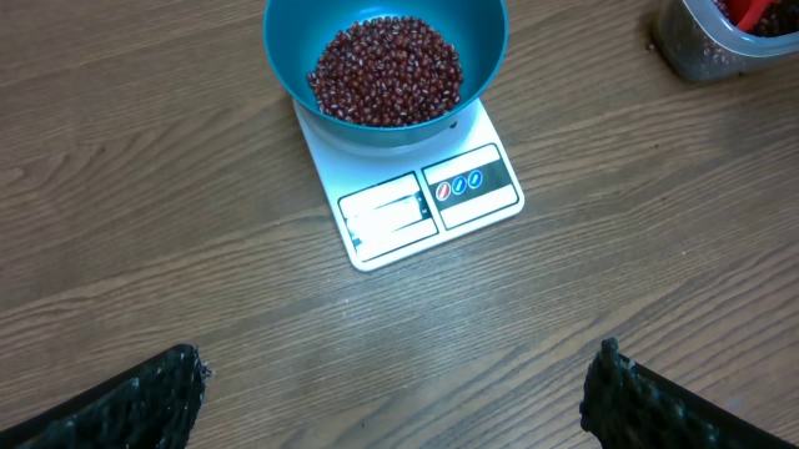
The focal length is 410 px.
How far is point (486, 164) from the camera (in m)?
0.338
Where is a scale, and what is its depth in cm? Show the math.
Position in the image: (417, 193)
Edge pixels: (325, 189), (492, 127)
Size in the image = √((492 - 325)² + (189 - 127)²) = 178 px
Actual size ≈ 15.0 cm
Depth = focal length × actual size / size in the image = 410 × 15.0 / 178 = 34.6 cm
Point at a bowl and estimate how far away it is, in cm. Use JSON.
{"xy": [303, 23], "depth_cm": 31.0}
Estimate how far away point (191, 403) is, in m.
0.091
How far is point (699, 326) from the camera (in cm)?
32.6
